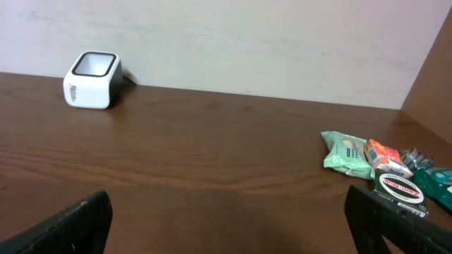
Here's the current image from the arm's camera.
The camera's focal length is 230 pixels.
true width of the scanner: 11.8cm
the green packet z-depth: 37.7cm
